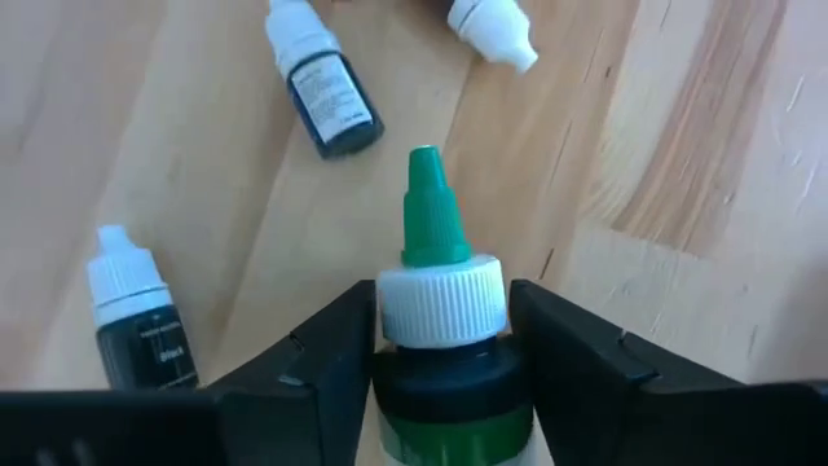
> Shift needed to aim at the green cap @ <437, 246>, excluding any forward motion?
0.5 cm to the left and 2.0 cm up, then it's aligned.
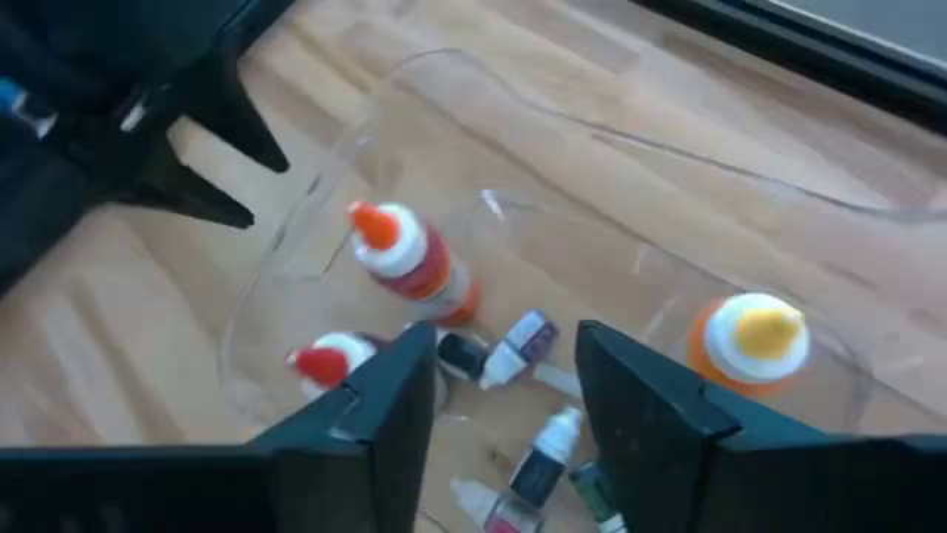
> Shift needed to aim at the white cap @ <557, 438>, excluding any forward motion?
3.0 cm to the right and 10.3 cm down, then it's aligned.
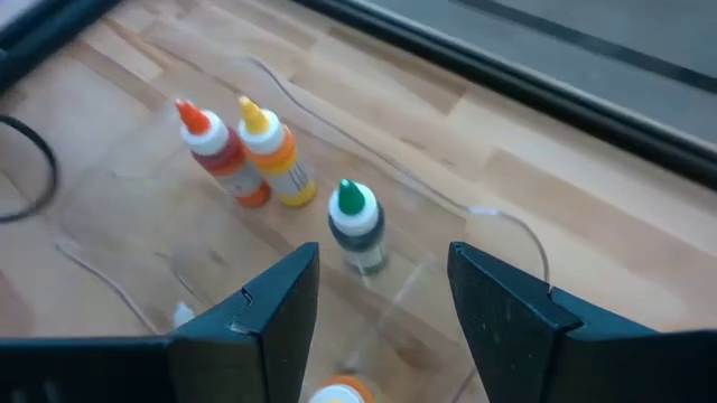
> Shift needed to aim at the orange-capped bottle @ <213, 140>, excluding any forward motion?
10.7 cm to the left and 0.9 cm up, then it's aligned.
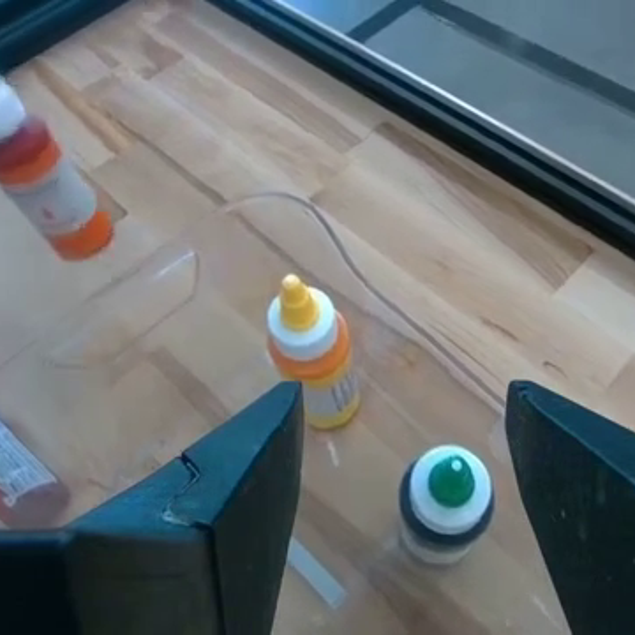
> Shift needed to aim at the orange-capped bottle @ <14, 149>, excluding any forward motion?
16.6 cm to the left and 3.7 cm up, then it's aligned.
